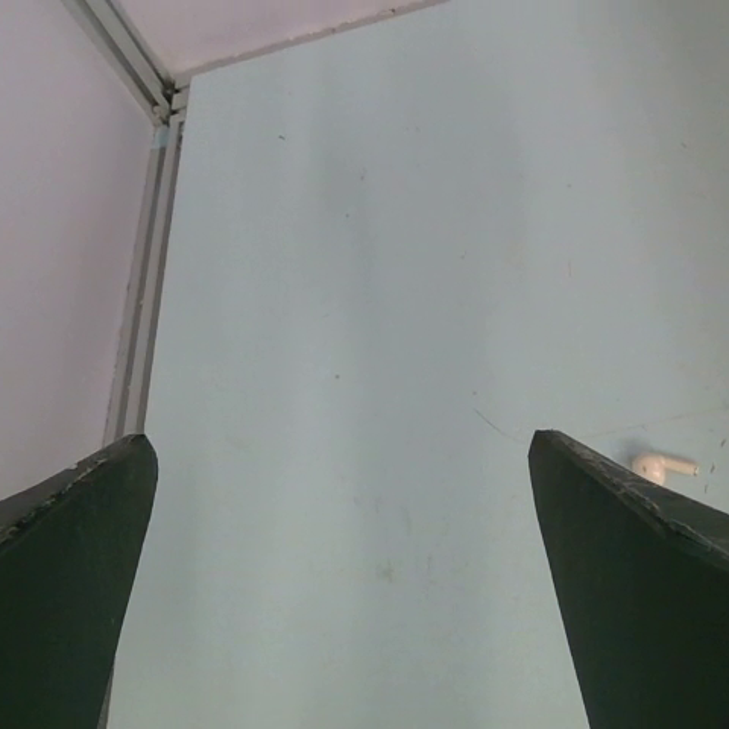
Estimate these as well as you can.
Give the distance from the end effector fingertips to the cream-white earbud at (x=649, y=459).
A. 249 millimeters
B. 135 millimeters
A
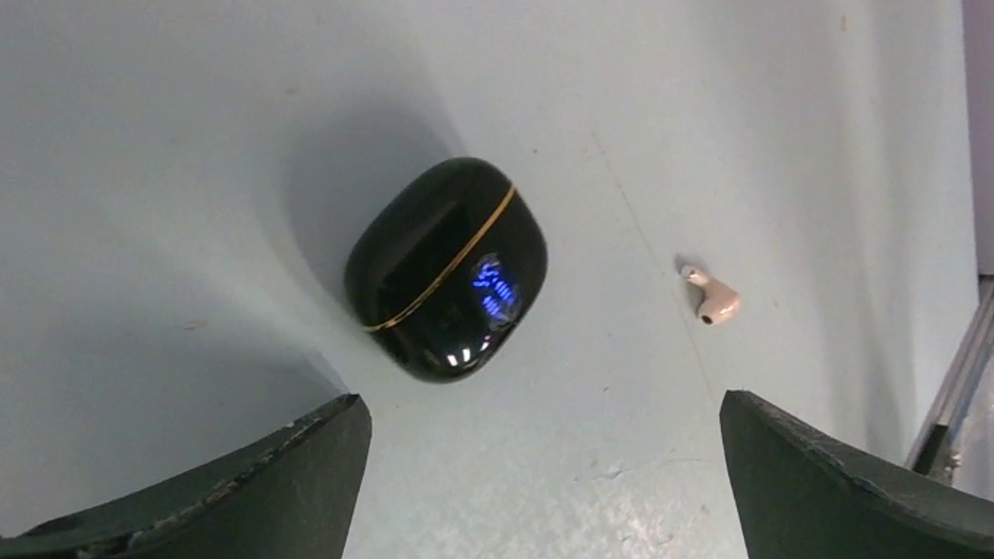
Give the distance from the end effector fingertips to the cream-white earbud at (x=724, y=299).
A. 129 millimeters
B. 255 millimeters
A
